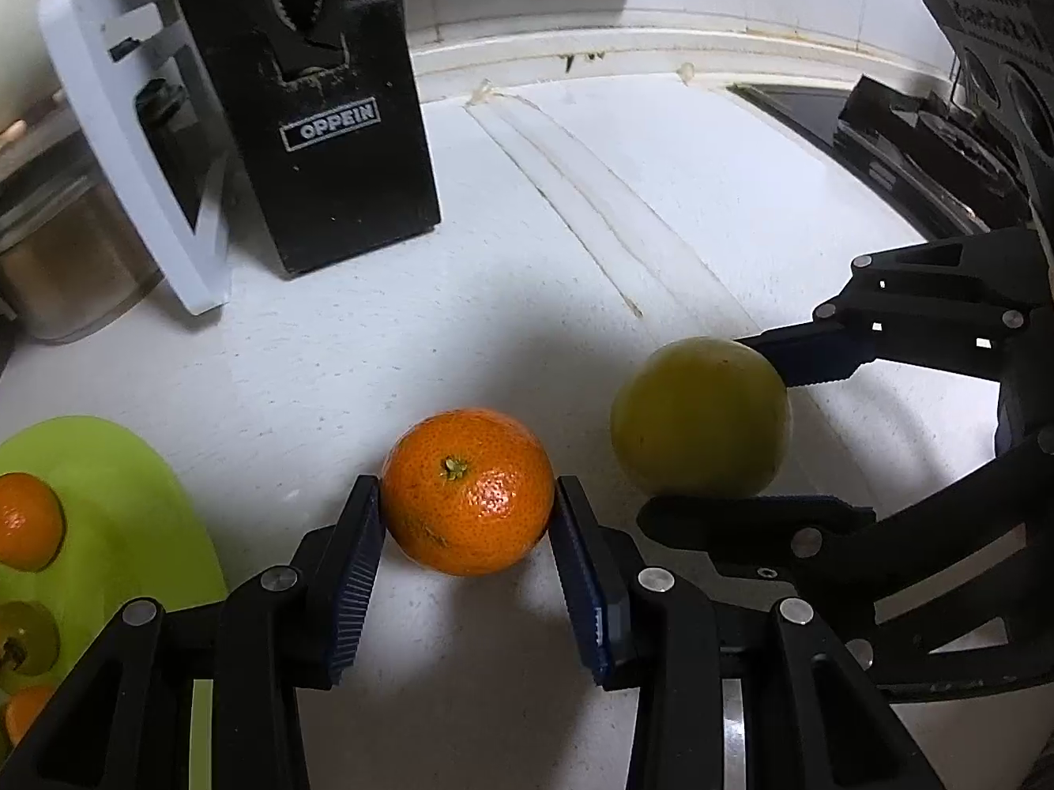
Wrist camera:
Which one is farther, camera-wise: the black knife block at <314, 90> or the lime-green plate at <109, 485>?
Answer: The black knife block, it's more distant.
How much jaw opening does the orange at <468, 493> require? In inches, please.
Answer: 1.6 in, roughly.
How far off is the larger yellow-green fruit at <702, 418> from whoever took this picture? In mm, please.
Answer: 102 mm, roughly.
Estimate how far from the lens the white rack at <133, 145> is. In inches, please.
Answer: Somewhere near 5.1 in.
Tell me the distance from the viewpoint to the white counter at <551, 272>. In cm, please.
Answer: It's 21.0 cm away.
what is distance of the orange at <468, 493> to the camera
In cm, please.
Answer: The orange at <468, 493> sits about 9.9 cm away.
